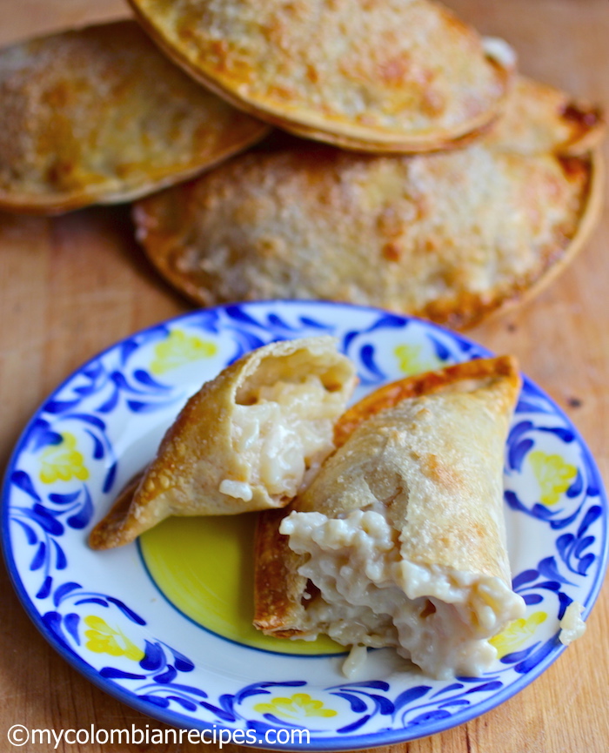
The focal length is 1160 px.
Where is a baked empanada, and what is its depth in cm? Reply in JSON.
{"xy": [403, 527], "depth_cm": 29.8}
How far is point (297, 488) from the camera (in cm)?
33.6
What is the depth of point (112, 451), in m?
0.365
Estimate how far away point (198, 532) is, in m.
0.346
